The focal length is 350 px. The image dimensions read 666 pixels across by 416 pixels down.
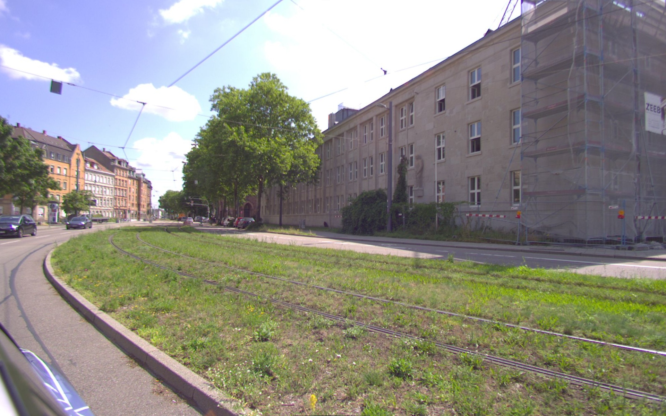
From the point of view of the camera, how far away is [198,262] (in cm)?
1038

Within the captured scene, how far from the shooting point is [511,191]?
66.1 feet

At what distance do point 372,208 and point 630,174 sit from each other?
13.8 m

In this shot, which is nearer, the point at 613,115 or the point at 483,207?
the point at 613,115

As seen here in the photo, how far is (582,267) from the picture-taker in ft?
33.5

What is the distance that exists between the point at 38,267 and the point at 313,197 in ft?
131

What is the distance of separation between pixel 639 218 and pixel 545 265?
9.76 metres

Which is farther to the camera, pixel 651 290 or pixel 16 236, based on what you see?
pixel 16 236

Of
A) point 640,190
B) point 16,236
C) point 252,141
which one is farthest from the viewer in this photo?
point 252,141

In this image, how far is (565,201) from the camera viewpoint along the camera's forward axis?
49.9 ft

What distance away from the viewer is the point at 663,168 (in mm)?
17316

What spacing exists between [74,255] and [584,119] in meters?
22.9

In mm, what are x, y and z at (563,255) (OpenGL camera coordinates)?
(8950, -1804, -13135)

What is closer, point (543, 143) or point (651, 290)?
point (651, 290)

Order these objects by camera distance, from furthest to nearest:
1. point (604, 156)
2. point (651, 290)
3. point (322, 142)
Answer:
1. point (322, 142)
2. point (604, 156)
3. point (651, 290)

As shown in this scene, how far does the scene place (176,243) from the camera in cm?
1682

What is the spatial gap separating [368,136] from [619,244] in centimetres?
2356

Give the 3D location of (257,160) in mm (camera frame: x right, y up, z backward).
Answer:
(-6599, 4183, -32292)

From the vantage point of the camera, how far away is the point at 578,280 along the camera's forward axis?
782 cm

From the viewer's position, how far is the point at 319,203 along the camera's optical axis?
47.8m

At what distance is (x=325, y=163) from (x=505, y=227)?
28856mm

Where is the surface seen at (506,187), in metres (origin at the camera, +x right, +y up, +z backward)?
(10.52, 1.13, -20.40)

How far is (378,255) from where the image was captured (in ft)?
40.4
